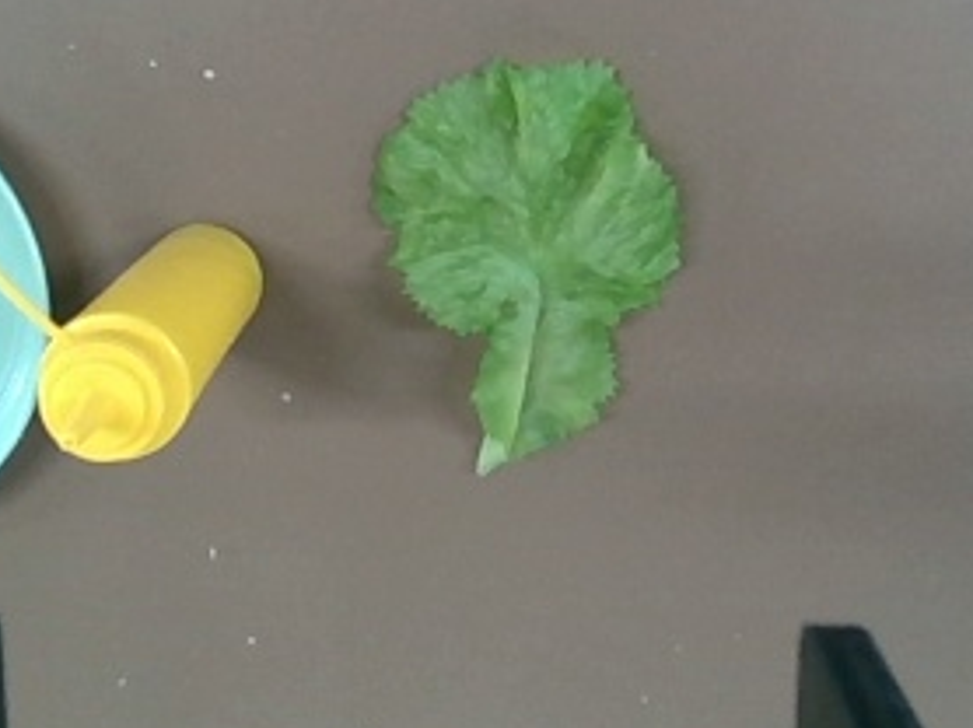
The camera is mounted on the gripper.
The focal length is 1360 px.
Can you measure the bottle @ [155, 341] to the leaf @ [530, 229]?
I'd say 6.8 inches.

